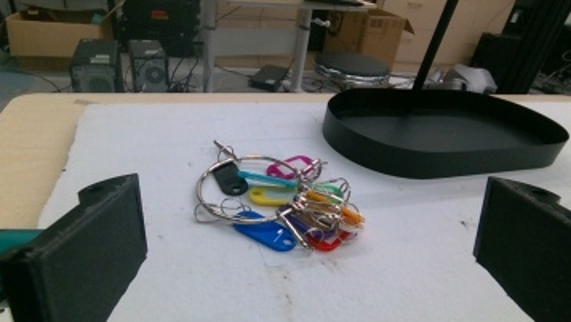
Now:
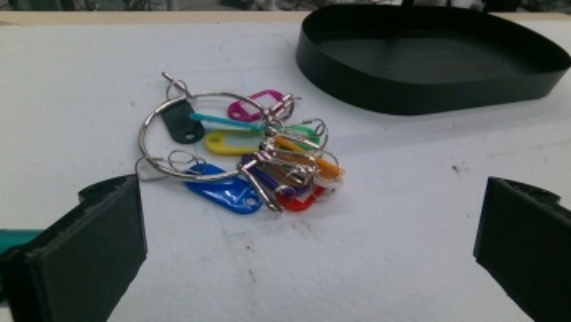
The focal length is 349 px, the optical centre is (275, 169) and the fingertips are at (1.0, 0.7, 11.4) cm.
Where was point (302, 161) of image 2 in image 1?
[329, 210]
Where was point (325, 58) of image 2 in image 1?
[348, 131]
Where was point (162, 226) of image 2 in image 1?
[215, 257]
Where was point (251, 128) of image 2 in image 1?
[287, 185]
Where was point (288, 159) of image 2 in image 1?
[317, 208]
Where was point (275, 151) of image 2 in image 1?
[307, 202]
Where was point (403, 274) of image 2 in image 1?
[417, 306]
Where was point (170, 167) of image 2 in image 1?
[221, 212]
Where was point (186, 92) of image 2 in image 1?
[233, 155]
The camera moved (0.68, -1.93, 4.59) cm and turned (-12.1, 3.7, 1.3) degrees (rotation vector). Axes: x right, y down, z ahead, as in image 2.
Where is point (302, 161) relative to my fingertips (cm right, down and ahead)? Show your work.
Same point in image 1: (329, 210)
Lens distortion: small
With the camera's turn undone = (329, 210) rotated by (12.1, -3.7, -1.3) degrees = (306, 135)
Disparity in y = 135 − 161 = -26 px
Pixels from centre = 135 − 169 = -34 px
Depth = (focal length × move down − pixels from centre × move ahead) ÷ disparity = (349 × (-1.93) − (-34) × 4.59) ÷ (-26) = (-673.57 − (-156.06)) ÷ (-26) = -517.51 ÷ (-26) = 19.9 cm
Right of the camera = (x − centre x) × depth ÷ focal length = (302 − 275) × 19.9 ÷ 349 = 1.5 cm
Down from the camera = (y − centre y) × depth ÷ focal length = (161 − 169) × 19.9 ÷ 349 = -0.5 cm
Offset = (right, down, depth) − fingertips = (1.5, -0.5, 19.9) − (1.0, 0.7, 11.4) = (0.5, -1.2, 8.5) cm
Between the fingers? no
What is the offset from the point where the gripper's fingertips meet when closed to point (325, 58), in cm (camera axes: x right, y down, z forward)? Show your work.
Same point in image 1: (348, 131)
Lens distortion: small
With the camera's turn undone = (348, 131) rotated by (12.1, -3.7, -1.3) degrees = (326, 53)
Disparity in y = 53 − 58 = -5 px, too small to triangulate
Estimated depth ≈ 27.6 cm
Right of the camera = (x − centre x) × depth ÷ focal length = (325 − 275) × 27.6 ÷ 349 = 4.0 cm
Down from the camera = (y − centre y) × depth ÷ focal length = (58 − 169) × 27.6 ÷ 349 = -8.8 cm
Offset = (right, down, depth) − fingertips = (4.0, -8.8, 27.6) − (1.0, 0.7, 11.4) = (3.0, -9.5, 16.2) cm
Between the fingers? no
